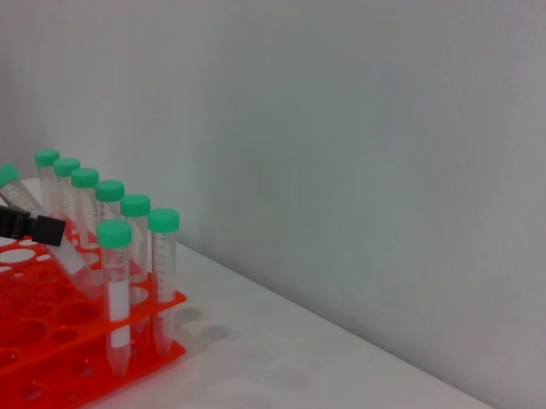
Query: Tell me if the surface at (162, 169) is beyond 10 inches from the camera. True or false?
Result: True
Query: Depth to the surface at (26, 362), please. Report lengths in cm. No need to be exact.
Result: About 31 centimetres
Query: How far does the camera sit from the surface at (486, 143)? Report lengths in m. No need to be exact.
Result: About 0.35 metres
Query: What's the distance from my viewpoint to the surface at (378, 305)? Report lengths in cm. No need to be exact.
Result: About 44 centimetres
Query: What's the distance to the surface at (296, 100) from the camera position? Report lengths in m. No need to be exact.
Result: About 0.44 metres
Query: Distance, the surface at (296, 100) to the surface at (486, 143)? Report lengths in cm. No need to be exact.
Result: About 16 centimetres
